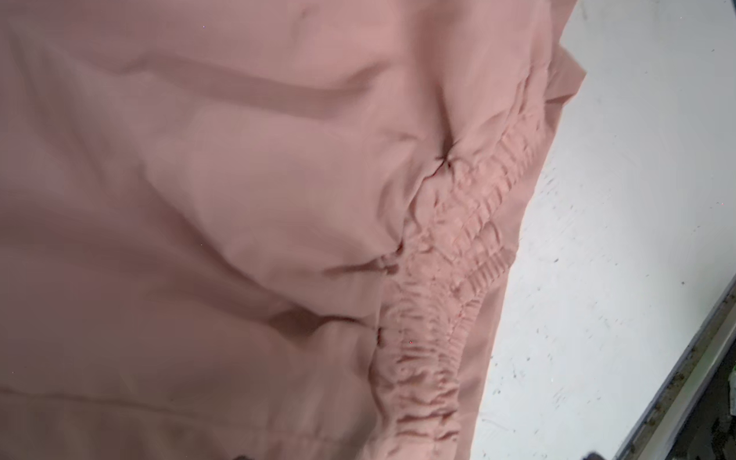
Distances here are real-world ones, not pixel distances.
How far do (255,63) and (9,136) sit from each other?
81 millimetres

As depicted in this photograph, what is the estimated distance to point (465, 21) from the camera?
172 mm

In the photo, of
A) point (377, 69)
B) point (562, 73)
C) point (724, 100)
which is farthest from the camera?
point (724, 100)

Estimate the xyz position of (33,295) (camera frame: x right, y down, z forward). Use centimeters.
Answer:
(-10.7, 2.1, 14.1)

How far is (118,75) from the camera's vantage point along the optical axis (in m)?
0.145

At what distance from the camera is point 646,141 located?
0.296 metres

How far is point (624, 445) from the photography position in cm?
25.3

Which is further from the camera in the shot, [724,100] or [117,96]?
[724,100]

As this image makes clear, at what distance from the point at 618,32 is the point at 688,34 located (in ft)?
0.370

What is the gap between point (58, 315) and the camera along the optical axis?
14.3 centimetres

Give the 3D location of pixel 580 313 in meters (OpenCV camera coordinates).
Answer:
(0.144, 0.053, 0.247)

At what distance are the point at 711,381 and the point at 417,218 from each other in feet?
1.048

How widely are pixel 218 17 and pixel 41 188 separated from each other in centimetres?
8.2

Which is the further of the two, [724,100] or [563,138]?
[724,100]

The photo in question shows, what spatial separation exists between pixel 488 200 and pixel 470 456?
0.130 metres

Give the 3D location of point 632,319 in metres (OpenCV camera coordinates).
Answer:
(0.198, 0.062, 0.268)

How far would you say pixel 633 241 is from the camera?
278 mm

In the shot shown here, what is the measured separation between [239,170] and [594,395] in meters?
0.253

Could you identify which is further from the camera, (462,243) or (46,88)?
(462,243)

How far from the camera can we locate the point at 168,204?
0.151m

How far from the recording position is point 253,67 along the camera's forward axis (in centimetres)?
16.2

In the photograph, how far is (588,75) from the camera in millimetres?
276

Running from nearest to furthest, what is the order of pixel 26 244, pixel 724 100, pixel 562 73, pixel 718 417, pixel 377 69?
pixel 26 244 → pixel 377 69 → pixel 562 73 → pixel 718 417 → pixel 724 100
